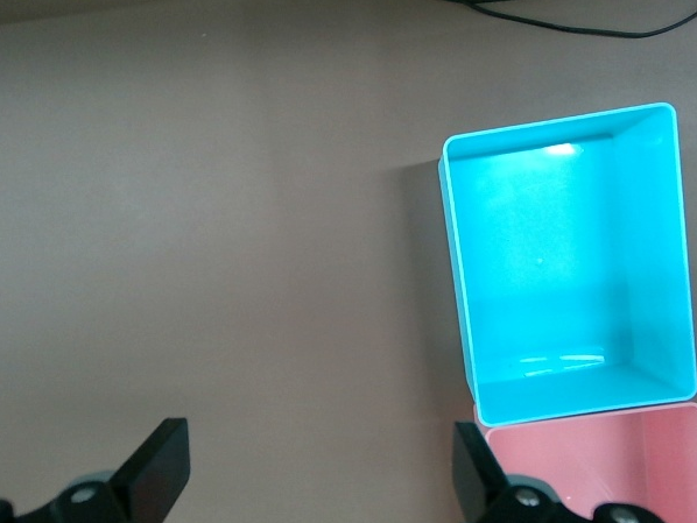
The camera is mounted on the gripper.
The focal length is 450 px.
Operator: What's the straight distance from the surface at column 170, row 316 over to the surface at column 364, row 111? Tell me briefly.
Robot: About 36.6cm.
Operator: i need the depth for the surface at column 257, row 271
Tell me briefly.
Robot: Close to 58.8cm.
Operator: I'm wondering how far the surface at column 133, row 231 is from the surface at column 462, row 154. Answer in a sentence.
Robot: It's about 43.0cm.
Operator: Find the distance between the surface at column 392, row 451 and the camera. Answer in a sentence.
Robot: I'd say 59.9cm.
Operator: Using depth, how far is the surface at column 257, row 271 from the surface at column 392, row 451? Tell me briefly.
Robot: Looks like 29.9cm.
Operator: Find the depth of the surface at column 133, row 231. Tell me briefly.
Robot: 59.1cm or so.
